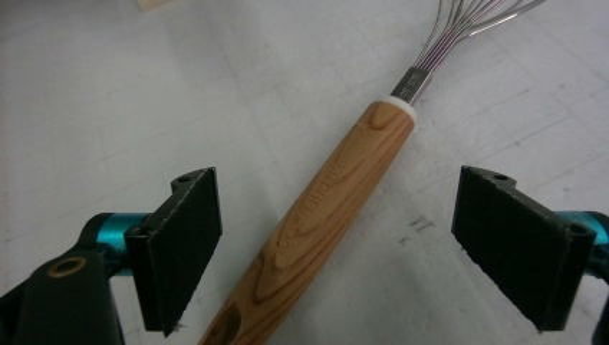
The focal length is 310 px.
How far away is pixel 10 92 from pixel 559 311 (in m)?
0.251

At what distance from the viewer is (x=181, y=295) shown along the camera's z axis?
0.239 ft

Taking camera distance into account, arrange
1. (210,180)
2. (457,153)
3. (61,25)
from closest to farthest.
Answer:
(210,180) → (457,153) → (61,25)

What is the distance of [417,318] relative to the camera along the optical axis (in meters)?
0.106

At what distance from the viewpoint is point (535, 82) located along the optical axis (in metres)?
0.144

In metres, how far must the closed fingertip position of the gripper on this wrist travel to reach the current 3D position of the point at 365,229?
0.023

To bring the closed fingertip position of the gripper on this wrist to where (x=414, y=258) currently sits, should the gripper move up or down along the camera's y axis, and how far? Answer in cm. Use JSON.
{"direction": "down", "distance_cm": 2.5}

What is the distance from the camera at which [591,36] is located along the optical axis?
153mm

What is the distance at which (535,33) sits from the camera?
6.19 inches

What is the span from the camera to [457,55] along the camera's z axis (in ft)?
0.509

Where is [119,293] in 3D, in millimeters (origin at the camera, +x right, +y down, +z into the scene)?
(-71, 47, 119)

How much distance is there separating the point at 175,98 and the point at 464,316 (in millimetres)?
158

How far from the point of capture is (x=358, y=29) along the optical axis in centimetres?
16.9

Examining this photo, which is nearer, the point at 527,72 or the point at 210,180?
the point at 210,180

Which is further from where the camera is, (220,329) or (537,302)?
(220,329)

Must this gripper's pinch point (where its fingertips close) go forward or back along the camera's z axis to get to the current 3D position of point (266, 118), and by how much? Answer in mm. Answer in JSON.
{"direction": "forward", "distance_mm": 36}

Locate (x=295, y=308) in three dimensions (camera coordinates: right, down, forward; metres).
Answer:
(-0.003, 0.049, 0.111)

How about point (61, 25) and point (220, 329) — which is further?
point (61, 25)

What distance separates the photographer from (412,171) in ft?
0.427

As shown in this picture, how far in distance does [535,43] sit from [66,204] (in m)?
0.235

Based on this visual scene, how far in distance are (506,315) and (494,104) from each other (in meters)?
0.089

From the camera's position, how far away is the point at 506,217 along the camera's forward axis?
73 mm

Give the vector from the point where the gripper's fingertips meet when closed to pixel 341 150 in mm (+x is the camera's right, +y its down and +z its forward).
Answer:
(5, -15, 4)

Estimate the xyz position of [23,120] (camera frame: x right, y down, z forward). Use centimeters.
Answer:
(-14.7, -2.7, 16.2)

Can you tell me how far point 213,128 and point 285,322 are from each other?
91 millimetres

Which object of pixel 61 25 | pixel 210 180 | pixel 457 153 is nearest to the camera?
pixel 210 180

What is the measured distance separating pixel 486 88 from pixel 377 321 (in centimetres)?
11.5
